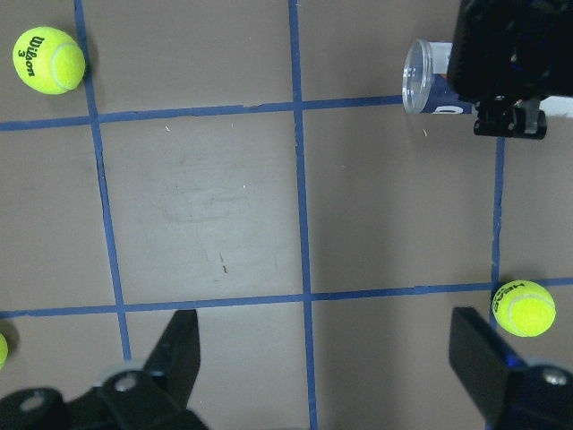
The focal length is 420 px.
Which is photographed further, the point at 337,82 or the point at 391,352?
the point at 391,352

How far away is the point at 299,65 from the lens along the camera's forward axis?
18.96 inches

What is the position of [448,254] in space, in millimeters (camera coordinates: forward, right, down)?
(515, 197, 47)

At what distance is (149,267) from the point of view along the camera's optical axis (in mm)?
517

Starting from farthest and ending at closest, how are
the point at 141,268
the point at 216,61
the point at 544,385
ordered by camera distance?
the point at 141,268 → the point at 216,61 → the point at 544,385

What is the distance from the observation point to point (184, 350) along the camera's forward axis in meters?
0.123

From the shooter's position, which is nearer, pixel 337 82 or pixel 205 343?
pixel 337 82

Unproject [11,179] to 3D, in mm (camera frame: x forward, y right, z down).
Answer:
(499, -334, -45)

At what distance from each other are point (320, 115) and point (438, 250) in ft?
0.721

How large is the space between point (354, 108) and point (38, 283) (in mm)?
446

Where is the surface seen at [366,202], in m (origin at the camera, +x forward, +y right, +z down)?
(0.505, 0.095, -0.017)

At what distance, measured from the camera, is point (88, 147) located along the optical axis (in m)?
0.493

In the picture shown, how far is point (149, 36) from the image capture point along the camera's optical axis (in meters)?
0.475

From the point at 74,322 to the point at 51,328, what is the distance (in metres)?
0.031

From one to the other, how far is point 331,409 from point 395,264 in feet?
0.691

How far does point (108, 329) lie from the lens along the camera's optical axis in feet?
1.732

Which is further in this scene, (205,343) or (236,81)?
(205,343)

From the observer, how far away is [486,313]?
1.729ft

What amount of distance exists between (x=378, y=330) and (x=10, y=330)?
469 mm

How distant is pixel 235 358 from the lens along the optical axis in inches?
21.06

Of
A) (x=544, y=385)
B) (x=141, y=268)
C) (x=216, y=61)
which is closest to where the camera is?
(x=544, y=385)

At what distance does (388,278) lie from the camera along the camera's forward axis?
1.704ft

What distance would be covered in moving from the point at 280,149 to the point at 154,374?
40.9 cm
